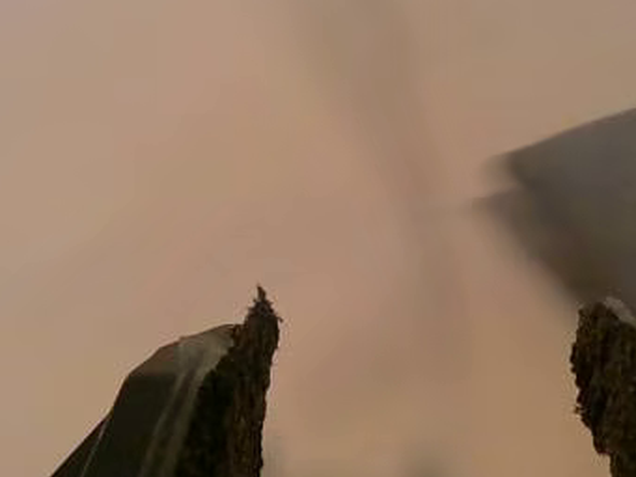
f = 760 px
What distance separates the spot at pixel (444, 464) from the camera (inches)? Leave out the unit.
8.9
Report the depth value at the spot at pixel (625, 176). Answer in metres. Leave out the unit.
0.289
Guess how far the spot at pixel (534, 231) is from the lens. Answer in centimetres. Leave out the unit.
31.9
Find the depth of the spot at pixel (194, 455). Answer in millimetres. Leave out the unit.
70
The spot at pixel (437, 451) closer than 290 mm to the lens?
Yes
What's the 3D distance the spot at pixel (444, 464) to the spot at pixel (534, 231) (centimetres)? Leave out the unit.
12.9
